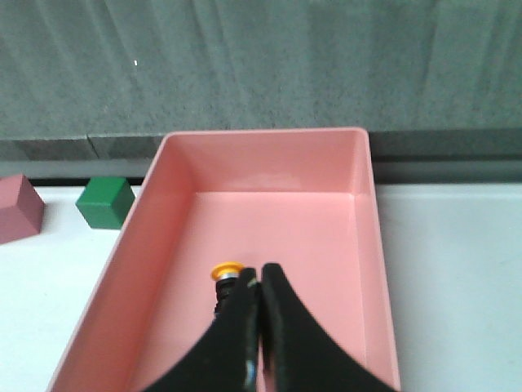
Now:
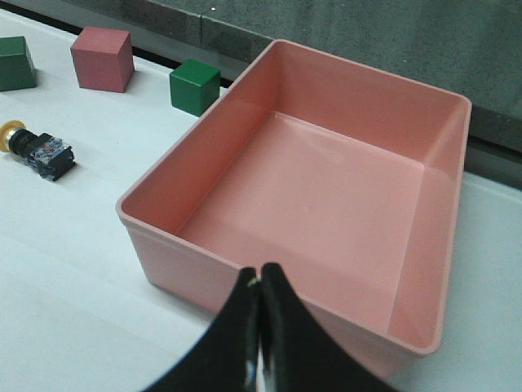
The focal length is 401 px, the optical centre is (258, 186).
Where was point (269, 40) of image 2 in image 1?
[161, 136]
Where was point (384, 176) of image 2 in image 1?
[319, 223]
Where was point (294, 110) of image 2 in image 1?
[214, 186]
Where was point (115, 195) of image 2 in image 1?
[56, 358]
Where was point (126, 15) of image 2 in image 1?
[15, 156]
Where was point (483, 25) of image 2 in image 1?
[359, 38]
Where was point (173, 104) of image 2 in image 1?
[91, 227]
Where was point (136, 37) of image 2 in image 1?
[35, 170]
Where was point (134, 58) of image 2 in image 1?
[40, 191]
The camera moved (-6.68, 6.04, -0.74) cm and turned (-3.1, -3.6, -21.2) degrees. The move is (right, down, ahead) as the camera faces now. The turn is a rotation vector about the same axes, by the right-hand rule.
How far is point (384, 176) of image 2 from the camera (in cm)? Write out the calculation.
Same point in image 1: (319, 223)
Lens distortion: small
With the camera's turn undone = (319, 223) rotated by (3.1, 3.6, 21.2) degrees = (330, 226)
Shift in x = 330 - 384 = -54 px
Pixels from centre = 330 - 258 = 72 px
Depth = (focal length * move right - pixels from centre * move ahead) / shift = (401 * (-6.68) - 72 * (-0.74)) / (-54) = (-2678.68 - (-53.28)) / (-54) = -2625.4 / (-54) = 48.6 cm
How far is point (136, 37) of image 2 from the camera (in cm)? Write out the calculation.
Same point in image 1: (35, 170)
Lens distortion: small
With the camera's turn undone = (35, 170) rotated by (3.1, 3.6, 21.2) degrees = (89, 76)
Shift in x = 89 - 136 = -47 px
Pixels from centre = 89 - 258 = -169 px
Depth = (focal length * move right - pixels from centre * move ahead) / shift = (401 * (-6.68) - (-169) * (-0.74)) / (-47) = (-2678.68 - 125.06) / (-47) = -2803.74 / (-47) = 59.7 cm
